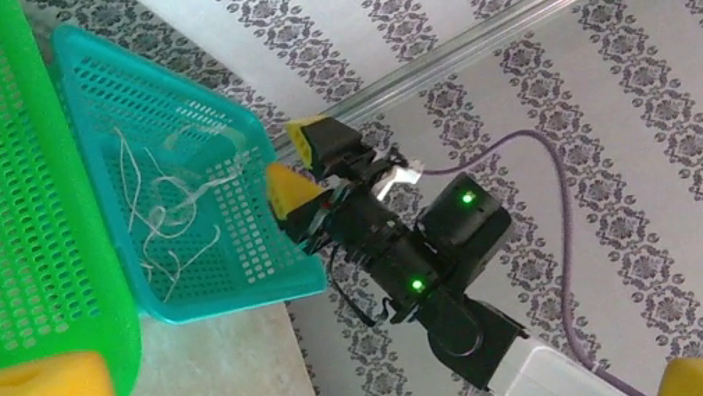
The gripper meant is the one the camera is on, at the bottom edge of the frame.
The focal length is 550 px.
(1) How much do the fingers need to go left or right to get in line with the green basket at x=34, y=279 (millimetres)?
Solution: Left by 238 millimetres.
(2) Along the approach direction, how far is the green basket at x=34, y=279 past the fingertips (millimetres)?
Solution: Approx. 232 millimetres.
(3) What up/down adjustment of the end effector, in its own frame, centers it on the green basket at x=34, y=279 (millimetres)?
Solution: Down by 149 millimetres.
